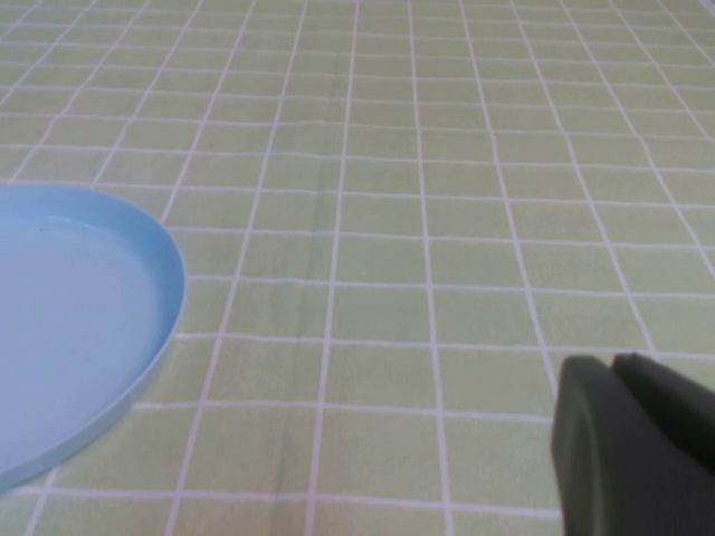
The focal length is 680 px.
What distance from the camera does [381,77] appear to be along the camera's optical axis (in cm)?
54.2

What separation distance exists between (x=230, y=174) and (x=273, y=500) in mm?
235

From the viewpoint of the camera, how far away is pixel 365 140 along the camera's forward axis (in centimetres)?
46.5

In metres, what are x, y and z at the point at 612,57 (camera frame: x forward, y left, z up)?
(0.578, -0.217, 0.191)

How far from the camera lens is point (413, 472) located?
26.5 cm

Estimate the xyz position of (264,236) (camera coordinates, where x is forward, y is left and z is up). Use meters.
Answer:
(0.380, 0.051, 0.026)

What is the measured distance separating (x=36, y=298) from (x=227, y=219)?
4.32 inches

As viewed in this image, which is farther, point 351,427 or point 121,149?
point 121,149

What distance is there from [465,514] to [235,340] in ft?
0.431

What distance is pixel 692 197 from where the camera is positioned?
41.6 cm

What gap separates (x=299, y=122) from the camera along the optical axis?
0.483 meters

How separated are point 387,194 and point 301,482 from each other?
206mm

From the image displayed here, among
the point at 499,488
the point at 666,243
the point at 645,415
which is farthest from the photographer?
the point at 666,243

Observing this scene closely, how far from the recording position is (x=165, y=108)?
0.495m

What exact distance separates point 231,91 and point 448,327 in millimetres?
290

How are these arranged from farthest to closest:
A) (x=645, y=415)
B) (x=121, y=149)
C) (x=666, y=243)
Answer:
(x=121, y=149), (x=666, y=243), (x=645, y=415)

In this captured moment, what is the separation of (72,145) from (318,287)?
0.718 ft

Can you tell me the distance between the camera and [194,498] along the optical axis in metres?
0.255

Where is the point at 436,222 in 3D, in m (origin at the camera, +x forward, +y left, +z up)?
(0.393, -0.047, 0.035)

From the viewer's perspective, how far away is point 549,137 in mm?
471

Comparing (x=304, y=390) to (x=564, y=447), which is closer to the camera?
(x=564, y=447)

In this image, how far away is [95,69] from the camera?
0.542 m
